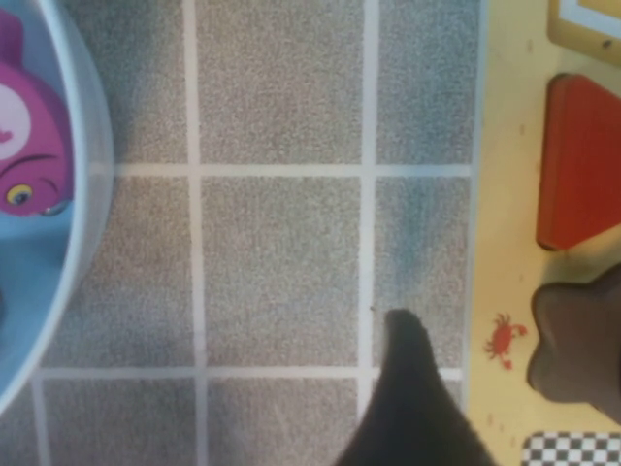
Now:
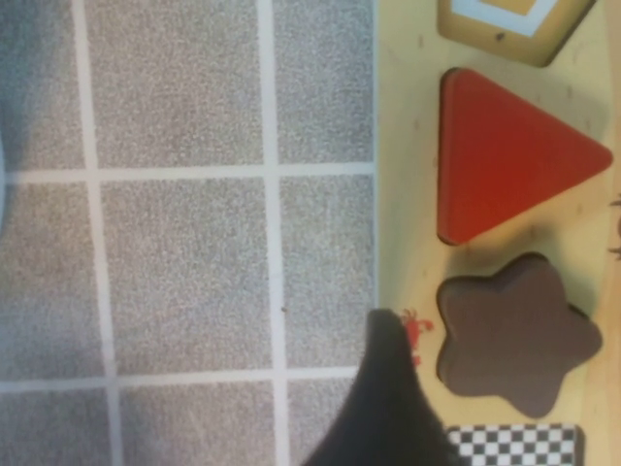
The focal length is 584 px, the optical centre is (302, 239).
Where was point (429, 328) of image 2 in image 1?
[522, 333]
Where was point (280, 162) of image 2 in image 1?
[378, 162]
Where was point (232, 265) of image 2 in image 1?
[323, 263]
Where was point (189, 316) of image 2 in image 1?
[279, 311]
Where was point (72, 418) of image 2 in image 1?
[160, 406]
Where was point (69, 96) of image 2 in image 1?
[175, 92]
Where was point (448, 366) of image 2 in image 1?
[542, 372]
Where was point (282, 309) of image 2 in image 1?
[371, 308]
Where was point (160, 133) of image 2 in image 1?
[261, 131]
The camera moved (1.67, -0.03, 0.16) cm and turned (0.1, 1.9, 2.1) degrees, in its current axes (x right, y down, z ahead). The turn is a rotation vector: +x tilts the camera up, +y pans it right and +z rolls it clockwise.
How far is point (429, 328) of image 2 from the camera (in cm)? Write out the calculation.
Same point in image 1: (522, 333)
Lens distortion: small
With the camera's turn undone = (522, 333) rotated by (-0.1, -1.9, -2.1) degrees = (503, 325)
Shift in x = 503 - 429 = 74 px
Pixels from centre = 503 - 302 = 201 px
Depth = (focal length × move right - pixels from centre × move ahead) / shift = (584 × 1.67 - 201 × 0.16) / 74 = (975.28 - 32.16) / 74 = 943.12 / 74 = 12.7 cm
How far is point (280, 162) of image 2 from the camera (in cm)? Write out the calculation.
Same point in image 1: (378, 162)
Lens distortion: small
With the camera's turn undone = (378, 162) rotated by (-0.1, -1.9, -2.1) degrees = (356, 161)
Shift in x = 356 - 280 = 76 px
Pixels from centre = 356 - 302 = 54 px
Depth = (focal length × move right - pixels from centre × move ahead) / shift = (584 × 1.67 - 54 × 0.16) / 76 = (975.28 - 8.64) / 76 = 966.64 / 76 = 12.7 cm
